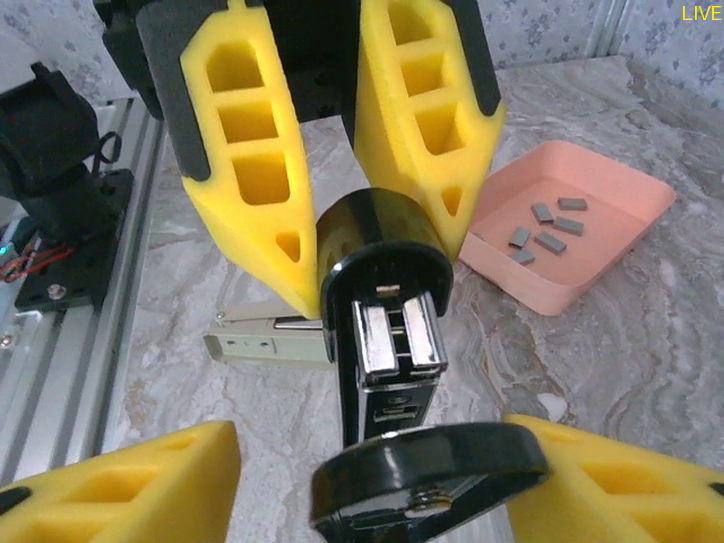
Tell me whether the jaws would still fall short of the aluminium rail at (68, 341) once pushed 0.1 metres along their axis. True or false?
True
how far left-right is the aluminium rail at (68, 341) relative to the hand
Estimate: 0.236 metres to the left.
